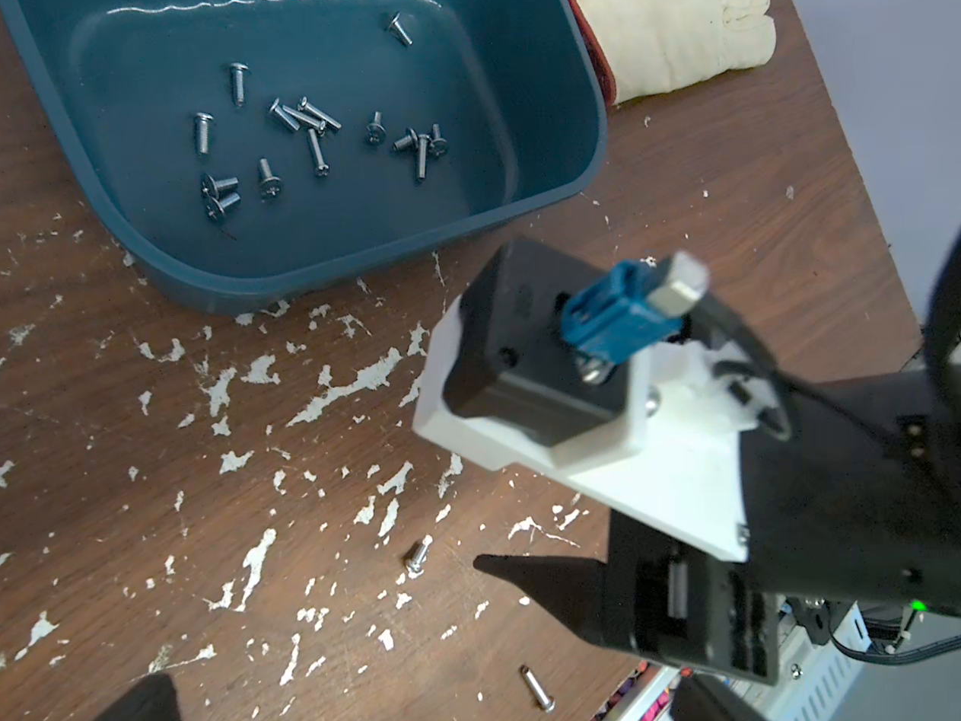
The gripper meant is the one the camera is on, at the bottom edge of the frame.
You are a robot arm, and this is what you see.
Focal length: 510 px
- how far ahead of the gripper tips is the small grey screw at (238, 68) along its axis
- 9.0 in.
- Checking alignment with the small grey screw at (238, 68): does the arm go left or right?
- Left.
